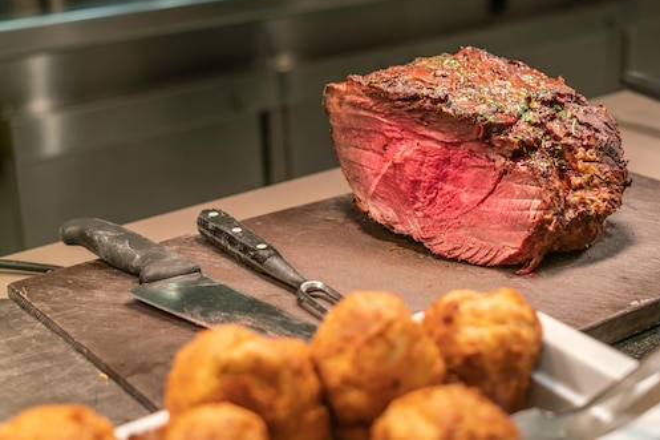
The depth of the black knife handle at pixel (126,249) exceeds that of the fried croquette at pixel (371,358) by 0.4 m.
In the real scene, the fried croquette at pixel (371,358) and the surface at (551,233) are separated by 0.4 m, point to point.
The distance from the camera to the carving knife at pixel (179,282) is 1.4 m.
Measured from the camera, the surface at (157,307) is 1.4 m away.
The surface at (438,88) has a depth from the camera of 1.5 m.
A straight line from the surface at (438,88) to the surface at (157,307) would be 0.3 m long.
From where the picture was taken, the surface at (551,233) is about 1.4 m away.
